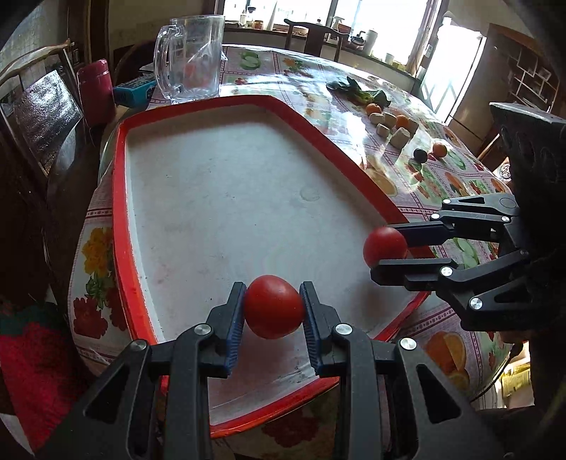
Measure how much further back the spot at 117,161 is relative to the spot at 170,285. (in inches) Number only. 0.8
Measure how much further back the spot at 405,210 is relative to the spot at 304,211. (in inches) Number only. 1.2
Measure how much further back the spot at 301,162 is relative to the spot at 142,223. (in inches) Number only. 2.9
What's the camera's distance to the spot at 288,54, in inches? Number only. 16.7
